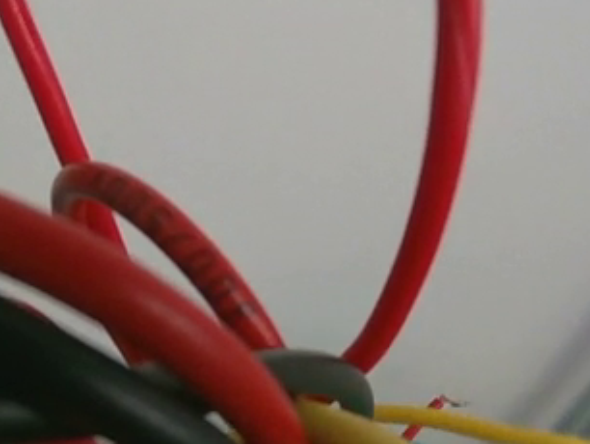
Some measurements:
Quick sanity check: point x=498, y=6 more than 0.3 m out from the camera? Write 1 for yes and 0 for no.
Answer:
1
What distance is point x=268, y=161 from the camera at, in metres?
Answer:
Roughly 0.604 m from the viewpoint.
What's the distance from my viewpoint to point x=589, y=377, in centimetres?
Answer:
I'd estimate 88.7 cm.
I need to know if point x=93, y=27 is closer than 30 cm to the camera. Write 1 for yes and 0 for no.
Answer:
0
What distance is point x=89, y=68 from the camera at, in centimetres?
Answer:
Close to 50.8 cm.
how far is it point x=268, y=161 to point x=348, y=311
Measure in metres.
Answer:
Roughly 0.191 m in a straight line.
